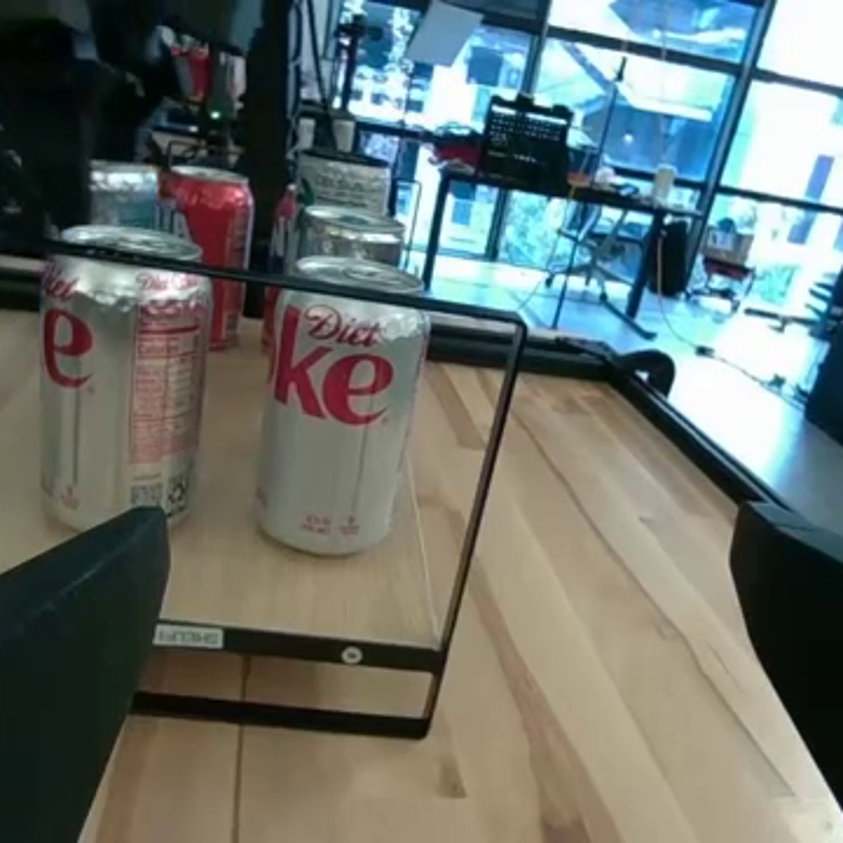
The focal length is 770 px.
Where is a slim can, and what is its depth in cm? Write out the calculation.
Position in the image: (127, 312)
Edges: (40, 390), (201, 398)
Span in the image = sqrt((201 - 40)^2 + (398 - 390)^2) = 161 px
Real span ≈ 6.2 cm
Depth = focal length * real span / span in the image = 770 * 6.2 / 161 = 29.7 cm
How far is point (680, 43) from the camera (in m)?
3.847
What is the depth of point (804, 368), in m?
4.282
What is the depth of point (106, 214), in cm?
36.6
